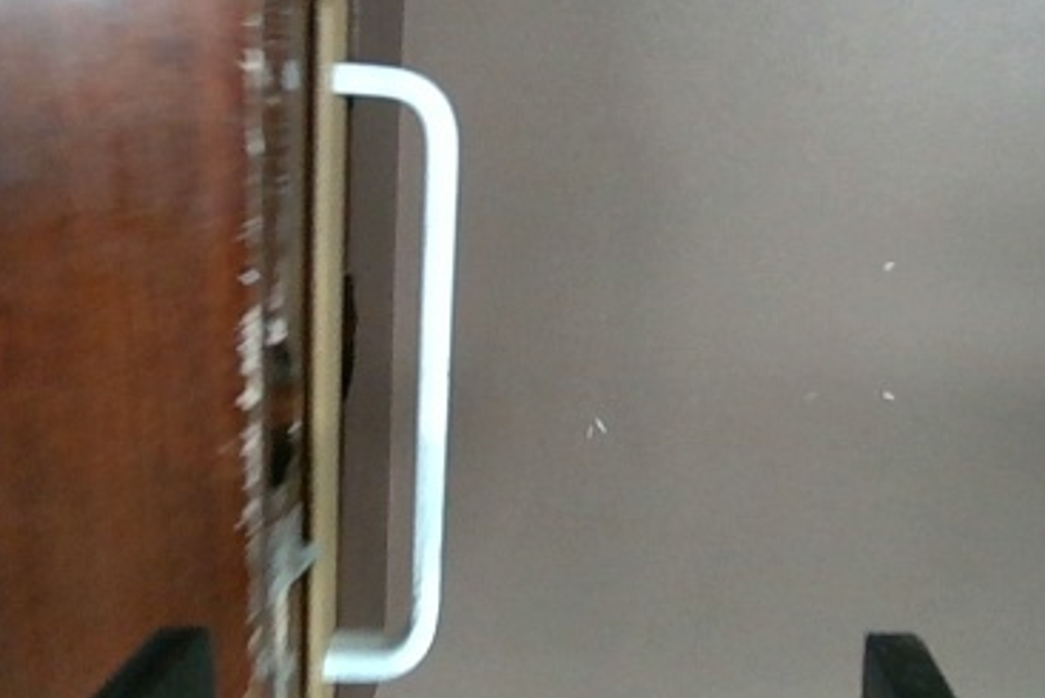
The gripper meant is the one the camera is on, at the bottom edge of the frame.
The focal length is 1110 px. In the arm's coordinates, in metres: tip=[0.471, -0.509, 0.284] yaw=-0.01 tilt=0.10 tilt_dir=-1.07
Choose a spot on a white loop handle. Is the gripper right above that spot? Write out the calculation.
White loop handle: pixel (360, 659)
Going straight down, the gripper lands at: (545, 302)
Error right in the image ≈ -0.051 m
Error up in the image ≈ -0.065 m
Image right, in the arm's axes = (cos(yaw), sin(yaw)) = (cos(-0.01), sin(-0.01)) = (1.000, -0.010)
Image up, in the arm's axes = (-sin(yaw), cos(yaw)) = (0.010, 1.000)
Move = error right * image right + error up * image up = -0.051 * (1.000, -0.010) + (-0.065) * (0.010, 1.000) = (-0.052, -0.064) m
New position = tip + move = (0.471, -0.509) + (-0.052, -0.064) = (0.419, -0.573) m
Distance to move = sqrt((-0.052)^2 + (-0.064)^2) = 0.082 m
Lined up (within 0.02 m)? 0.082 >= 0.02, so no
